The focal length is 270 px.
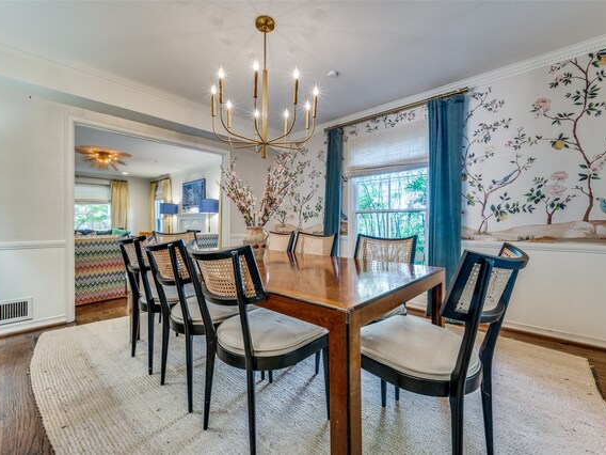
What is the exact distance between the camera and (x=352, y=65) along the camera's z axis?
2.67 m

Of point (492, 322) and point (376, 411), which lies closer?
point (492, 322)

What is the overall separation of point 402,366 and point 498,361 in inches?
61.5

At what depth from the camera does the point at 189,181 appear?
25.4 ft

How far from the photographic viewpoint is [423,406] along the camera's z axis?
61.5 inches

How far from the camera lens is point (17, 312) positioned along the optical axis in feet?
8.29

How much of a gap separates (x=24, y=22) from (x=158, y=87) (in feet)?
3.68

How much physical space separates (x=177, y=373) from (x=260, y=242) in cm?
106

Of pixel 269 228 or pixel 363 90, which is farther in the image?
pixel 269 228

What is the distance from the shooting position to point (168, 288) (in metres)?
2.10

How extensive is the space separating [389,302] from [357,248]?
4.28 feet

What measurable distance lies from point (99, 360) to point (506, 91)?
431 centimetres

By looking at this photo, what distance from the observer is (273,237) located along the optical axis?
2.88 meters

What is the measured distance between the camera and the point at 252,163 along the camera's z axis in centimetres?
463

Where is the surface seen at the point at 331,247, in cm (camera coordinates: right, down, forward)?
(25, 18, 250)

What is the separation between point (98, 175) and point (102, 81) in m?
6.94

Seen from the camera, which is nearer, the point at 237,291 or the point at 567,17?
the point at 237,291

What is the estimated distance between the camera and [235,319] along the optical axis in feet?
4.81

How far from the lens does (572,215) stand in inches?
96.6

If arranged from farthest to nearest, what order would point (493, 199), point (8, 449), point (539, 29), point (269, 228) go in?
point (269, 228) → point (493, 199) → point (539, 29) → point (8, 449)

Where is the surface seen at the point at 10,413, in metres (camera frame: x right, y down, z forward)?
(-1.58, 1.00, 1.43)

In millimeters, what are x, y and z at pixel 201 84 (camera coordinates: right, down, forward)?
(-1127, -1567, 2982)

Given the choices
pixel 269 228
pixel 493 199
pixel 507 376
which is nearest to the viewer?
pixel 507 376
